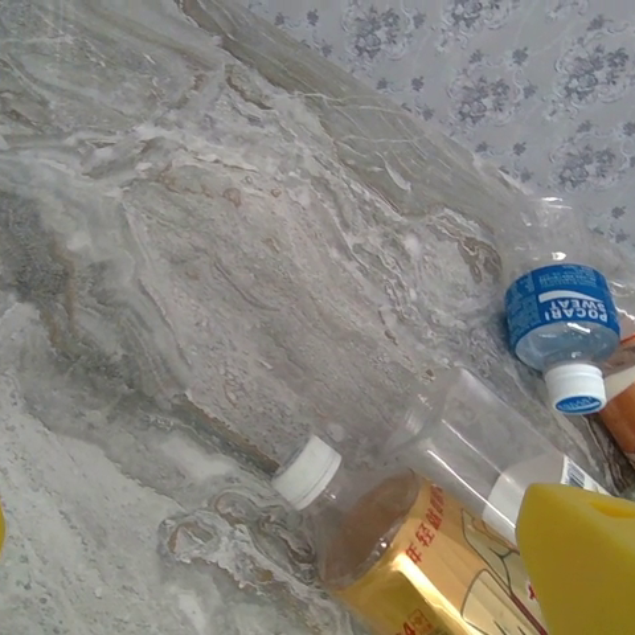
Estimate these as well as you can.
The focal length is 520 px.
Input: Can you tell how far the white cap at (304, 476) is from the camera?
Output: Approximately 0.216 meters.
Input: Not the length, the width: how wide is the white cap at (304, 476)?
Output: Approximately 0.017 meters.
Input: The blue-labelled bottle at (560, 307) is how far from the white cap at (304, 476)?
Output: Approximately 0.216 meters.
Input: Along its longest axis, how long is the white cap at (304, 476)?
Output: Approximately 0.029 meters.
